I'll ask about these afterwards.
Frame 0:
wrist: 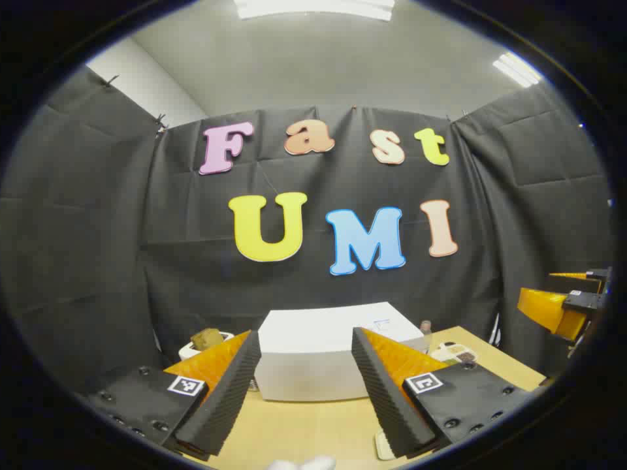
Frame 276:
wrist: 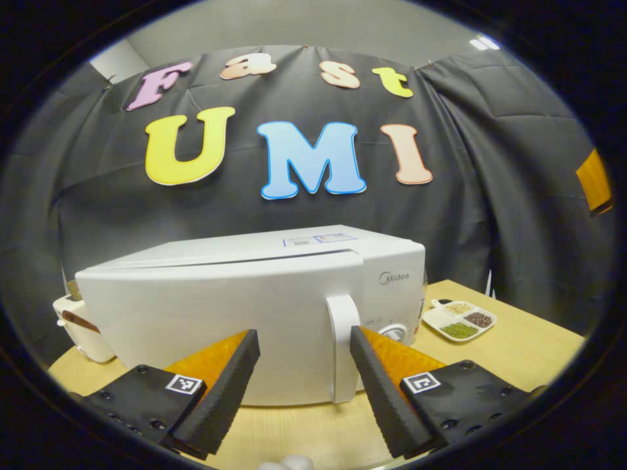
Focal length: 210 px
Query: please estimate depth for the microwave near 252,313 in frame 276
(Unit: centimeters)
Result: 16.7
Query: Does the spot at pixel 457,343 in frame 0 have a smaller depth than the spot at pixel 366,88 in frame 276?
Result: Yes.
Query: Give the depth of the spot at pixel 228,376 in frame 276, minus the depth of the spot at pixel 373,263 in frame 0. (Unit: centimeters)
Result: -84.3
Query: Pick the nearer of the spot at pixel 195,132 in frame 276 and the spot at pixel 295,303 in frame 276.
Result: spot at pixel 295,303 in frame 276
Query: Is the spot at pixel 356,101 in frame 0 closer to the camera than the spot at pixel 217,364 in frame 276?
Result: No.
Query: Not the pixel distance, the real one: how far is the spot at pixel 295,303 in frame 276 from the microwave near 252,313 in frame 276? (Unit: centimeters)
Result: 4.0
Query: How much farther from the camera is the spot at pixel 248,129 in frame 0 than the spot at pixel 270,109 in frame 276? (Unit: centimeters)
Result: 36.5
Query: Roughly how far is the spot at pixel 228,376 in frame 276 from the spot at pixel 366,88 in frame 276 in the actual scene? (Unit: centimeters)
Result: 114.7
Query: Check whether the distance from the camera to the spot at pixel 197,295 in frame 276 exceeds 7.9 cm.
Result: Yes.
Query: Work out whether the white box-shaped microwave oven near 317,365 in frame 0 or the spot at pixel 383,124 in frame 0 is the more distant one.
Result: spot at pixel 383,124 in frame 0
